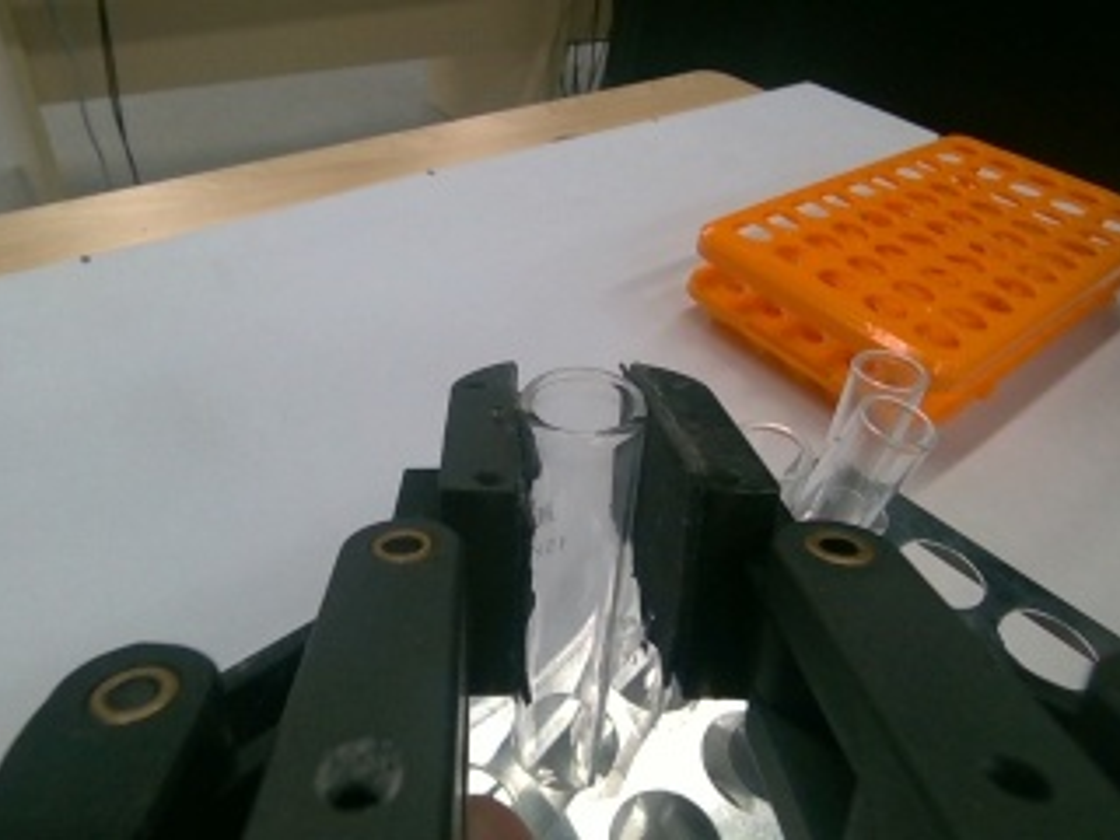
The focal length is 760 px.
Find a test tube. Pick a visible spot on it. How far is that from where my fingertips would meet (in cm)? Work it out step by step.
Where the fingertips would meet: at (565, 463), depth: about 11.2 cm
Test tube: at (582, 404), depth: about 9.4 cm
Ahead = object depth - fingertip depth = 9.4 - 11.2 = -1.8 cm
Right of the fingertips: about 0.0 cm
Down from the fingertips: about -0.8 cm
Total distance = sqrt(ahead^2 + right^2 + down^2) = sqrt((-1.8)^2 + 0.0^2 + (-0.8)^2) = 2.0 cm
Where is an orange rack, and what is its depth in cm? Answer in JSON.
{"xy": [943, 253], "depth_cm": 33.5}
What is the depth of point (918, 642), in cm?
6.0
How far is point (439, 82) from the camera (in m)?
2.234
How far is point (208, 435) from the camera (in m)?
0.279
